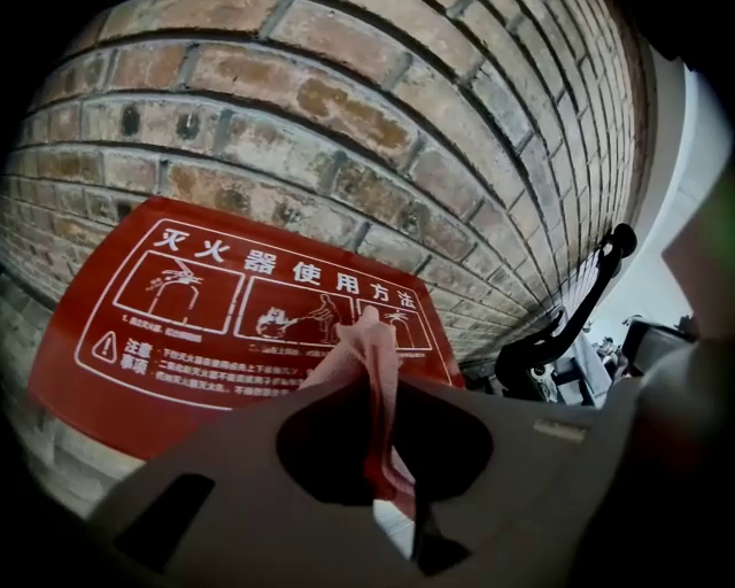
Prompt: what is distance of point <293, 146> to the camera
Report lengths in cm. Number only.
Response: 12.4

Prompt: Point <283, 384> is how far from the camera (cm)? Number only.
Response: 8.5

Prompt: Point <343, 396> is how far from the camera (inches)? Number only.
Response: 3.1

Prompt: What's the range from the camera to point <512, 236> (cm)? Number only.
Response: 26.3

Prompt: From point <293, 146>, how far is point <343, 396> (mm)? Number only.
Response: 200

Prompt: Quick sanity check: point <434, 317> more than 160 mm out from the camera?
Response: yes

